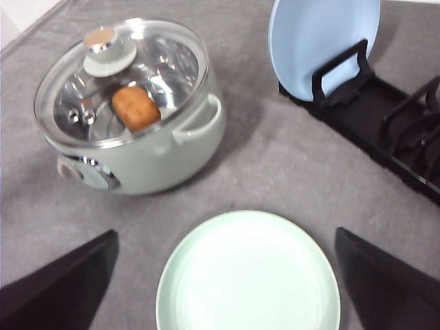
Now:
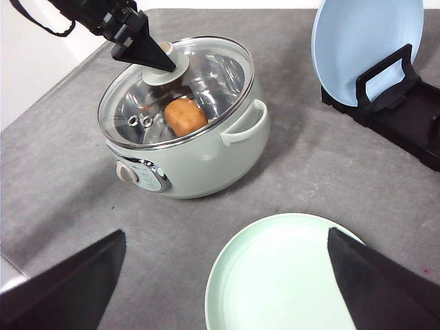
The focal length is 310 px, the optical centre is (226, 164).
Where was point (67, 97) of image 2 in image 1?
[4, 75]
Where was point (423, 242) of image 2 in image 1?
[369, 238]
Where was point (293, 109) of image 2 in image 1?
[250, 99]
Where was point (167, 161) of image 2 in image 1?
[114, 160]
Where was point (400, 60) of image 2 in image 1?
[355, 54]
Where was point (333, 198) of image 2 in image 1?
[287, 194]
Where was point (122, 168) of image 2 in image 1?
[63, 167]
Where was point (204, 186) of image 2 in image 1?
[156, 183]
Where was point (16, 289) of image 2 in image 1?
on the gripper
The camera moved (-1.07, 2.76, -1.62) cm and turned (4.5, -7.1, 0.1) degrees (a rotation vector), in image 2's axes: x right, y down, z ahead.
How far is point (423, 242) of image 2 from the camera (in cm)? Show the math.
In image 1: (369, 238)
Lens distortion: small
Corrected for the turn = (369, 238) rotated by (-4.5, 7.1, -0.1) degrees = (423, 270)
Shift in y = 270 - 242 = 28 px
Pixels from centre = 270 - 164 = 106 px
Depth = (focal length × move down - pixels from centre × move ahead) / shift = (310 × 2.76 - 106 × (-1.62)) / 28 = (855.6 - (-171.72)) / 28 = 1027.32 / 28 = 36.7 cm
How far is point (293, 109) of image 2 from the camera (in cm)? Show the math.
In image 1: (250, 99)
Lens distortion: small
Corrected for the turn = (250, 99) rotated by (-4.5, 7.1, -0.1) degrees = (289, 123)
Shift in y = 123 - 109 = 14 px
Pixels from centre = 123 - 164 = -41 px
Depth = (focal length × move down - pixels from centre × move ahead) / shift = (310 × 2.76 - (-41) × (-1.62)) / 14 = (855.6 - 66.42) / 14 = 789.18 / 14 = 56.4 cm
